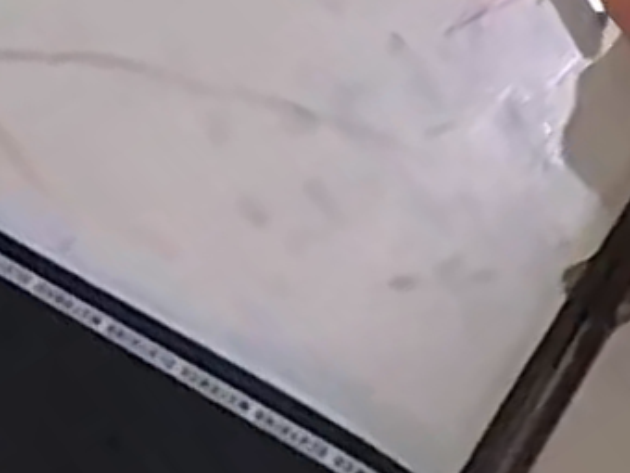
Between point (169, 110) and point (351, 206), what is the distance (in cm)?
7.6

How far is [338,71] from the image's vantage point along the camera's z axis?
0.484 meters

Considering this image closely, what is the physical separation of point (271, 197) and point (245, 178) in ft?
0.038

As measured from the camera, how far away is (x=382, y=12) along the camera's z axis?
50.0 centimetres

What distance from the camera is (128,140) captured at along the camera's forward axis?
1.542 ft

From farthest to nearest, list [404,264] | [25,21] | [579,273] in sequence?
[25,21]
[404,264]
[579,273]

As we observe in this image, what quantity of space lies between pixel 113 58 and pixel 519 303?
178 mm

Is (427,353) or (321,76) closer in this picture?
(427,353)

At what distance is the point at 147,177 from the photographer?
462 mm

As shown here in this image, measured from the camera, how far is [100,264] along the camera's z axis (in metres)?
0.454

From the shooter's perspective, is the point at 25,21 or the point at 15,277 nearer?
the point at 15,277

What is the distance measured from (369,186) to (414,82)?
4.9 cm

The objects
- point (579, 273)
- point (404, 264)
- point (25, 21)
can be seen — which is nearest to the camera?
point (579, 273)

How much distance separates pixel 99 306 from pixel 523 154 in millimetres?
155

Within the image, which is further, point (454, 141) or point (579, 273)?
point (454, 141)

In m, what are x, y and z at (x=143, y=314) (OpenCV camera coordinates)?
(-0.056, 0.025, 0.440)

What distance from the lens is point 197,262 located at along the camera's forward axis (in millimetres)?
450

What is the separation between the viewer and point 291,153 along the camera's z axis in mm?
465

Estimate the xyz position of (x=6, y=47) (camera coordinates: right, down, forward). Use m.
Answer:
(-0.118, -0.072, 0.509)

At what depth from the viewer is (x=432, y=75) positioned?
0.484m

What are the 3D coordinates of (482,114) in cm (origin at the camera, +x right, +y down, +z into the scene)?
(6.1, -4.4, 47.5)

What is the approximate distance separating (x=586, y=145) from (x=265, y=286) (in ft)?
0.406

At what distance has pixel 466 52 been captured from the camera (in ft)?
1.601
